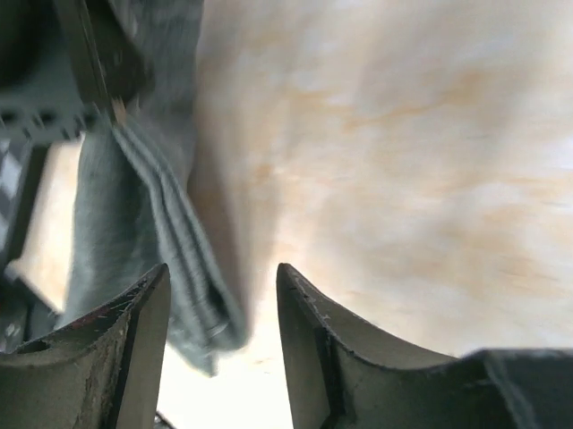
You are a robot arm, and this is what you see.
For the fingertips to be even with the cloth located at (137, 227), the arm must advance 0.089 m.
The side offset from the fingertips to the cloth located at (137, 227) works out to 0.063 m left.
